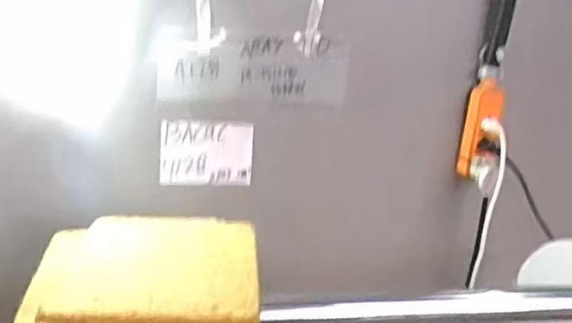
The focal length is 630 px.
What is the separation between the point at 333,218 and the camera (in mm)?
1167

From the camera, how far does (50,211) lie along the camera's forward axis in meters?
1.02

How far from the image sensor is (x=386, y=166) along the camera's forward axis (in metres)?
1.14

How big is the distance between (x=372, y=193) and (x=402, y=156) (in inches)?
3.45

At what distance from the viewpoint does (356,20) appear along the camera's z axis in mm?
1083

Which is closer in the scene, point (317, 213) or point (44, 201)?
point (44, 201)

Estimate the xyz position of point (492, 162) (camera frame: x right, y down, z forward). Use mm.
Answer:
(362, 1, 1093)

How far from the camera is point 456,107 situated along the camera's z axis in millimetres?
1131

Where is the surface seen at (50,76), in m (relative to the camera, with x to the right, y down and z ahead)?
(-0.367, -0.132, 0.981)

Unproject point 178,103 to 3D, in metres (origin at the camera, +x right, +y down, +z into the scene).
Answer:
(-0.175, -0.094, 1.021)

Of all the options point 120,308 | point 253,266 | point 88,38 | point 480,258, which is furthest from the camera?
point 480,258

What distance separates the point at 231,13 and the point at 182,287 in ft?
1.82

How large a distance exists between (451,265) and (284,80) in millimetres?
454

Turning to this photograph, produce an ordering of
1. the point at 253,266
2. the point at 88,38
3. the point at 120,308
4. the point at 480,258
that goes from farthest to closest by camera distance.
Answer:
1. the point at 480,258
2. the point at 88,38
3. the point at 253,266
4. the point at 120,308

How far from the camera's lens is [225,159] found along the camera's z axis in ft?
3.48

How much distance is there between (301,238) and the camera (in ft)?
3.88

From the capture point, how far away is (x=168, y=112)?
102.1 centimetres

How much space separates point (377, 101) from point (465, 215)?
26.0cm

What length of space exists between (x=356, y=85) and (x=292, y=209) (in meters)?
0.26

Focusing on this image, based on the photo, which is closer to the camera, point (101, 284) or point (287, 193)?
point (101, 284)

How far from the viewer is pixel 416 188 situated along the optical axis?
1.14 meters

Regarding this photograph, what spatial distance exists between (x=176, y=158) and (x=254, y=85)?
176 mm
